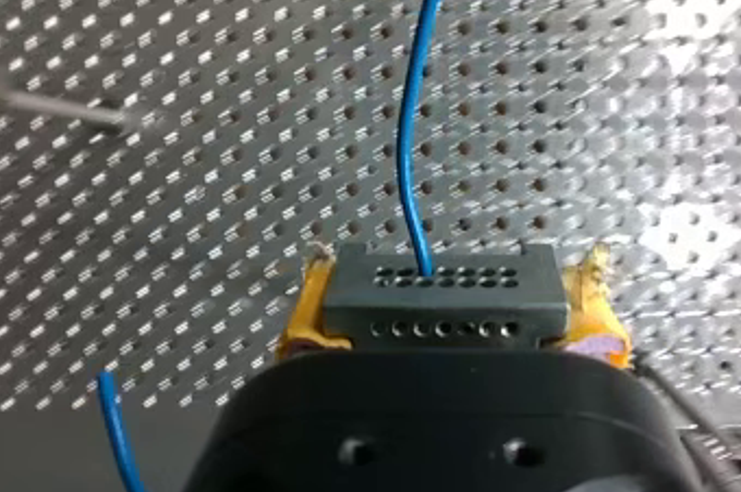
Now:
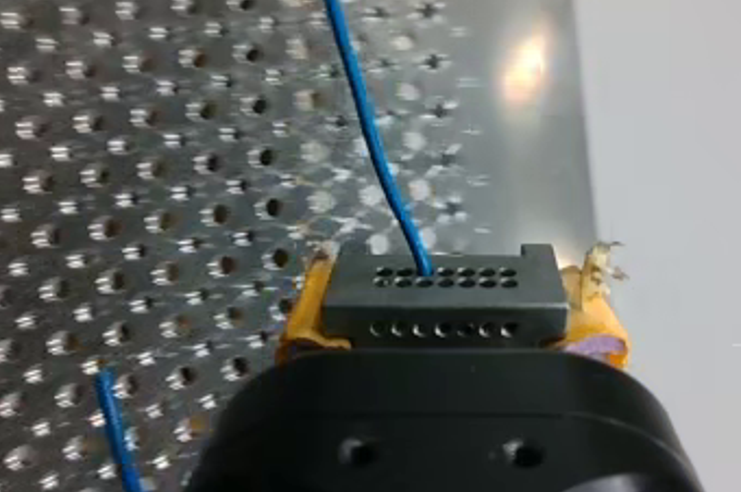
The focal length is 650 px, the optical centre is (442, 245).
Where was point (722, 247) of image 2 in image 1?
out of view
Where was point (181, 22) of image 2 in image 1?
out of view
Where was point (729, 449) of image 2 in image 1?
out of view
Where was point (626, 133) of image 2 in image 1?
out of view
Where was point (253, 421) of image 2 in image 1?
on the gripper
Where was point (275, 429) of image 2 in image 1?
on the gripper
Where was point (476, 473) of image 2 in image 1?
on the gripper
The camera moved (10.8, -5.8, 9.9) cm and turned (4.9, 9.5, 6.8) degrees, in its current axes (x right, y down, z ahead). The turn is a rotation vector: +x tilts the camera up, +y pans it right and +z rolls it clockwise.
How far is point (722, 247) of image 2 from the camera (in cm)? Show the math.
Match in image 1: out of view, so can't triangulate
Depth ≈ 28.6 cm
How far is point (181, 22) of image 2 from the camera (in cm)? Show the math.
Match in image 1: out of view, so can't triangulate
Depth ≈ 25.0 cm
